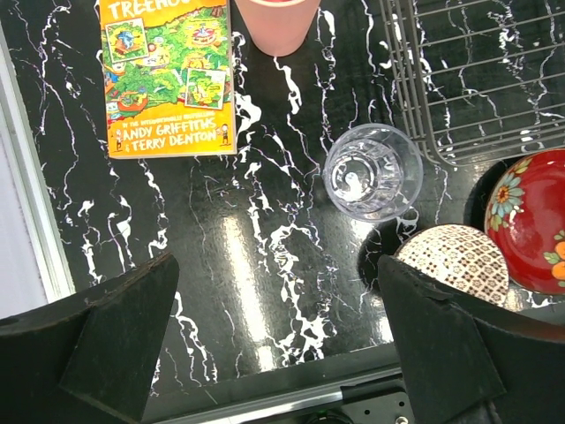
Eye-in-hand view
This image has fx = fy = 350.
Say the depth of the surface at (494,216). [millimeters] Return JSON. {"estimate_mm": 371}
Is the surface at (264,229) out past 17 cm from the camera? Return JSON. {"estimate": true}
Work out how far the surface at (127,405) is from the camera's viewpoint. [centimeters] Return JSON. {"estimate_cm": 10.0}
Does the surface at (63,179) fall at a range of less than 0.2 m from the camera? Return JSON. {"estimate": false}
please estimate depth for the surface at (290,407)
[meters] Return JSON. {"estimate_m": 0.397}
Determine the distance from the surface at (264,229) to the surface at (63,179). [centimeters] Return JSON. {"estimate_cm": 23.0}
